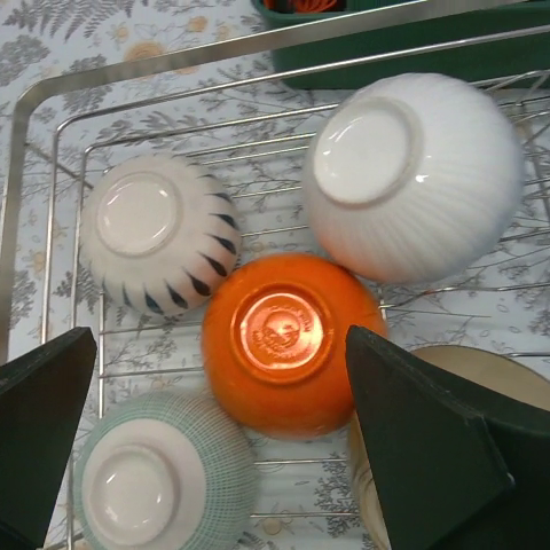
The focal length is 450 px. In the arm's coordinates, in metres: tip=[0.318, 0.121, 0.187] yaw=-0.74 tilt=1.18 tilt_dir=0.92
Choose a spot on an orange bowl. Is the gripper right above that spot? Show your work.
Orange bowl: pixel (280, 317)
Going straight down, the gripper lands at: (258, 367)
Offset right in the image ≈ 0.012 m
Offset up in the image ≈ 0.025 m
Image right, in the arm's axes = (cos(yaw), sin(yaw)) = (cos(-0.74), sin(-0.74)) = (0.738, -0.674)
Image up, in the arm's axes = (-sin(yaw), cos(yaw)) = (0.674, 0.738)
Move = offset right × image right + offset up × image up = 0.012 × (0.738, -0.674) + 0.025 × (0.674, 0.738) = (0.026, 0.010) m
Target = tip + move = (0.318, 0.121) + (0.026, 0.010) = (0.344, 0.131) m
Distance to move = √(0.026² + 0.010²) = 0.028 m
Lined up (within 0.02 m)? 0.028 ≥ 0.02, so no
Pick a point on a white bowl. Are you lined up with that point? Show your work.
White bowl: pixel (414, 169)
Going straight down, the gripper lands at: (258, 367)
Offset right in the image ≈ 0.079 m
Offset up in the image ≈ 0.083 m
Image right, in the arm's axes = (cos(yaw), sin(yaw)) = (cos(-0.74), sin(-0.74)) = (0.738, -0.674)
Image up, in the arm's axes = (-sin(yaw), cos(yaw)) = (0.674, 0.738)
Move = offset right × image right + offset up × image up = 0.079 × (0.738, -0.674) + 0.083 × (0.674, 0.738) = (0.114, 0.008) m
Target = tip + move = (0.318, 0.121) + (0.114, 0.008) = (0.432, 0.129) m
Distance to move = √(0.114² + 0.008²) = 0.114 m
Lined up (within 0.02 m)? 0.114 ≥ 0.02, so no
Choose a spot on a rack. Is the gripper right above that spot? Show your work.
Rack: pixel (253, 149)
Going straight down, the gripper lands at: (258, 367)
Offset right in the image ≈ -0.012 m
Offset up in the image ≈ 0.179 m
Image right, in the arm's axes = (cos(yaw), sin(yaw)) = (cos(-0.74), sin(-0.74)) = (0.738, -0.674)
Image up, in the arm's axes = (-sin(yaw), cos(yaw)) = (0.674, 0.738)
Move = offset right × image right + offset up × image up = -0.012 × (0.738, -0.674) + 0.179 × (0.674, 0.738) = (0.112, 0.140) m
Target = tip + move = (0.318, 0.121) + (0.112, 0.140) = (0.430, 0.261) m
Distance to move = √(0.112² + 0.140²) = 0.179 m
Lined up (within 0.02 m)? 0.179 ≥ 0.02, so no
